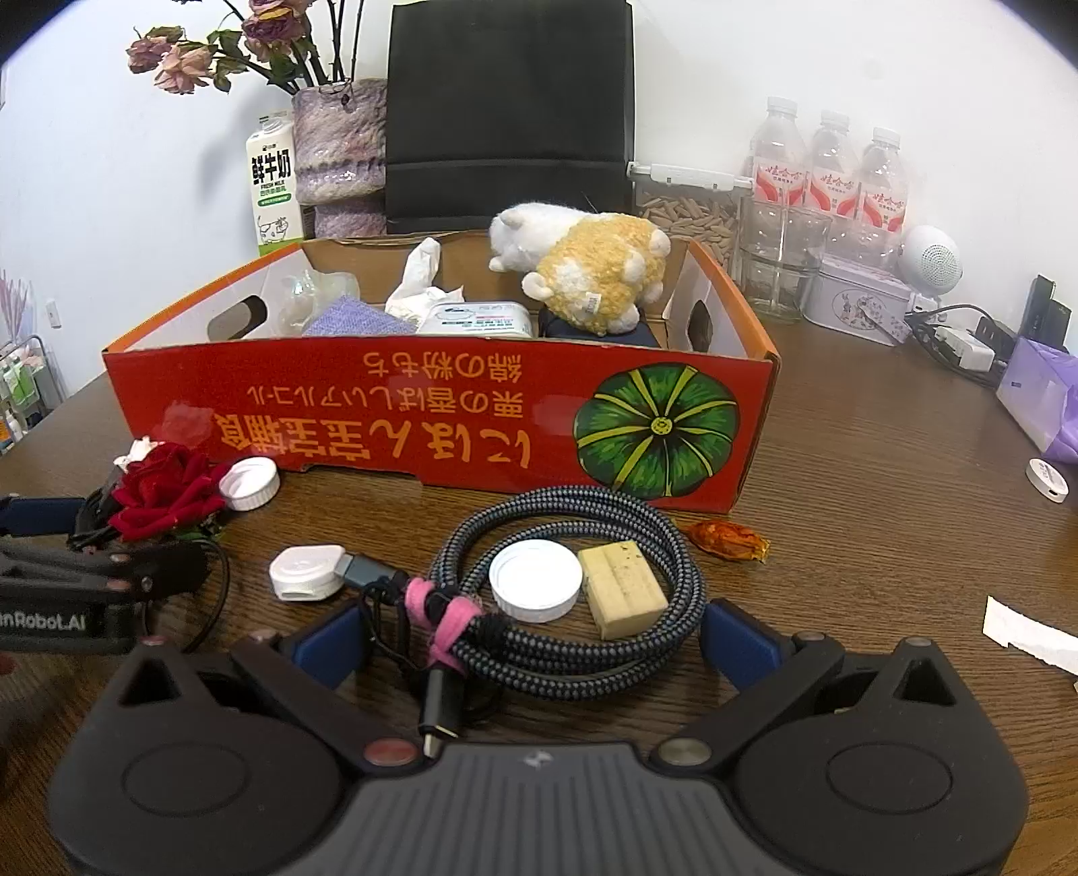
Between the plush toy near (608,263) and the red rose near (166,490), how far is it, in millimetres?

235 millimetres.

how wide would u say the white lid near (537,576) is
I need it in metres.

0.030 metres.

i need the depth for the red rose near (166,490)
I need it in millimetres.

168 millimetres.

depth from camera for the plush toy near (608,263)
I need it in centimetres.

23.8 centimetres.

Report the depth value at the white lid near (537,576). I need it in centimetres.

16.1 centimetres.

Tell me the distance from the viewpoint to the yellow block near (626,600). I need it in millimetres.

152 millimetres.

